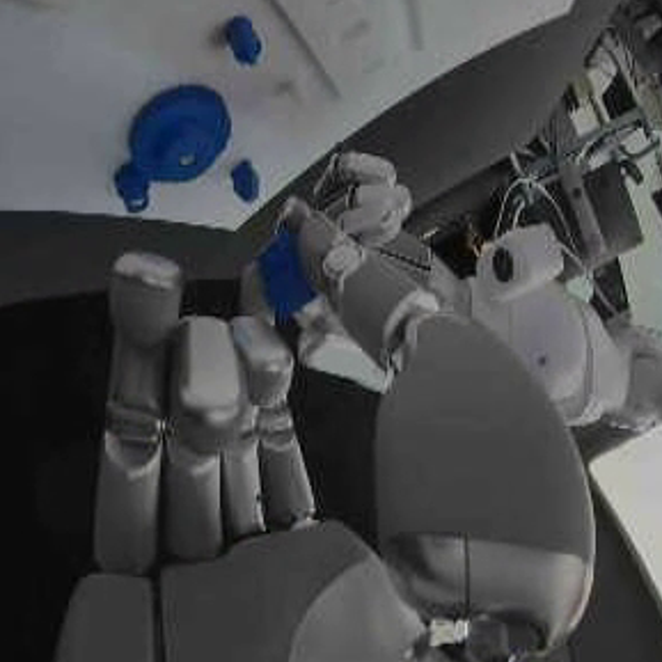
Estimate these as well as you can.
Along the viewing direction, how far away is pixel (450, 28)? 17.4 cm
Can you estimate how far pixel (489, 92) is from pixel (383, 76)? 17.9 cm
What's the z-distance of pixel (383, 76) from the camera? 20.3 cm
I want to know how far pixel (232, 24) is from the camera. 11.6 cm
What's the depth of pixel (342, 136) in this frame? 26.5 cm
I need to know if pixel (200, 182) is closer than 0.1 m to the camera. No
